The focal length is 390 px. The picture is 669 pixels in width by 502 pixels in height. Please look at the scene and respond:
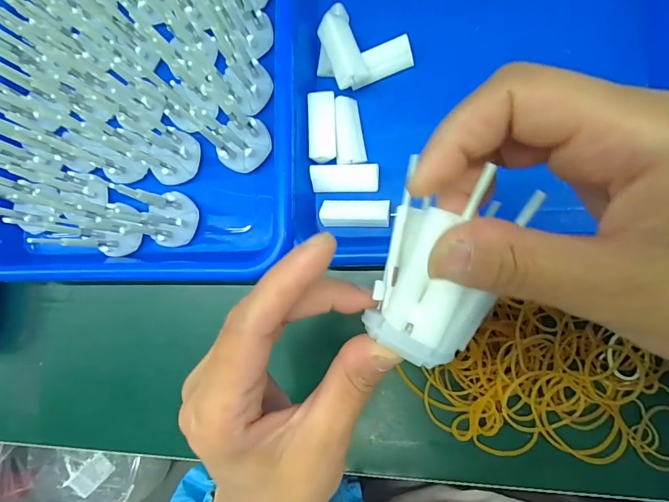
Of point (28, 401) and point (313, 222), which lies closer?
point (313, 222)

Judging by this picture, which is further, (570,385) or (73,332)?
(73,332)

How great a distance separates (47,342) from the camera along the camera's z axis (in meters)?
0.315

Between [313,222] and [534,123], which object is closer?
[534,123]

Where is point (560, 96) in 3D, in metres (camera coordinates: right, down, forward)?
(0.061, -0.042, 0.106)

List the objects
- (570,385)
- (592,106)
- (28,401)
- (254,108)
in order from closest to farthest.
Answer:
1. (592,106)
2. (570,385)
3. (254,108)
4. (28,401)

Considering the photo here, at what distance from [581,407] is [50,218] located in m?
0.392

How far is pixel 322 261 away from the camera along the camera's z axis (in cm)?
13.6

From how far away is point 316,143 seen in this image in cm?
26.7

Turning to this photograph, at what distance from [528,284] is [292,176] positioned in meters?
0.175

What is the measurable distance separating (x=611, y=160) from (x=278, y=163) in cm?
18.7

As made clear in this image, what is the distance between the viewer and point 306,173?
26.4 cm

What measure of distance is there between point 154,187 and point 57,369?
16.9 centimetres

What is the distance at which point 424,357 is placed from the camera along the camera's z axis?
0.142m

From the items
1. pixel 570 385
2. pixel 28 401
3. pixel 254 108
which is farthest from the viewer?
pixel 28 401

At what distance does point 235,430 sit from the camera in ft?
0.455

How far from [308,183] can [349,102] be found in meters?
0.064

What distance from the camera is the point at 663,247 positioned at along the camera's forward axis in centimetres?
10.3

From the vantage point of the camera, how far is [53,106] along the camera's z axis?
309 millimetres

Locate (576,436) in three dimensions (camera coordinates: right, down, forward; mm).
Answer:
(146, 112, 235)

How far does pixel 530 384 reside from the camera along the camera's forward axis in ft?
0.775

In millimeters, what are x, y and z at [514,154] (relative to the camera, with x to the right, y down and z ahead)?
(63, -33, 135)
